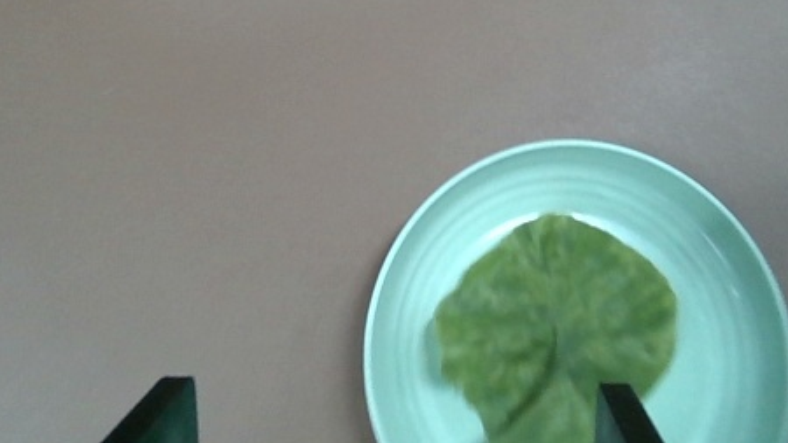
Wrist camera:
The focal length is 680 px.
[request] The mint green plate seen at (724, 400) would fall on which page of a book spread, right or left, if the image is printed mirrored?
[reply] left
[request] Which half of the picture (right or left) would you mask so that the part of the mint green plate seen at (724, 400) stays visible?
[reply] left
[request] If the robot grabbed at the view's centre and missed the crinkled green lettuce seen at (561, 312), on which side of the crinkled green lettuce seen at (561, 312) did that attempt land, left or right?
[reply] left
